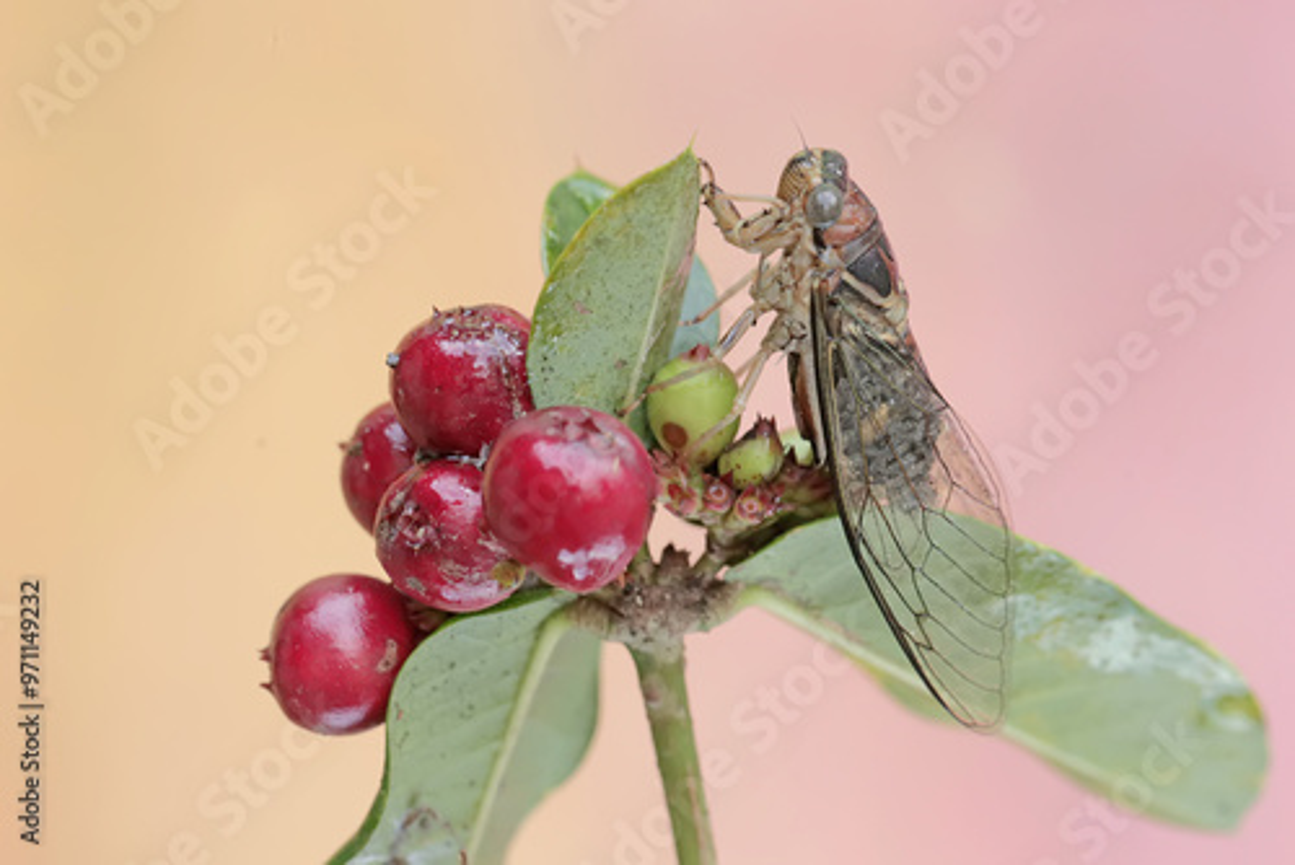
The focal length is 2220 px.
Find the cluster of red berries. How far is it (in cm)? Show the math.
Pixel: (457, 514)
Edge pixels: (291, 716), (545, 410)
Apparent span = √((545 - 291)² + (716 - 410)²) = 398 px
True span ≈ 2.3 cm
Distance = focal length · true span / apparent span = 2220 · 2.3 / 398 = 12.8 cm
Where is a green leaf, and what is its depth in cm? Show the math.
Pixel: (1060, 674)
Edge pixels: (760, 555), (1262, 762)
Apparent span = √((1262 - 760)² + (762 - 555)²) = 543 px
True span ≈ 3.6 cm
Distance = focal length · true span / apparent span = 2220 · 3.6 / 543 = 14.7 cm
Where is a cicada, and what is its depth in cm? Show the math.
Pixel: (879, 428)
Edge pixels: (780, 179), (998, 718)
Apparent span = √((998 - 780)² + (718 - 179)²) = 581 px
True span ≈ 3.9 cm
Distance = focal length · true span / apparent span = 2220 · 3.9 / 581 = 14.9 cm
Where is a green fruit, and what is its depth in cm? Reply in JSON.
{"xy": [692, 407], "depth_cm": 13.2}
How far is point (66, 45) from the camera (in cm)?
21.6
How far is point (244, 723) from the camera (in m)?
0.214
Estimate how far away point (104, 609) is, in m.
0.217
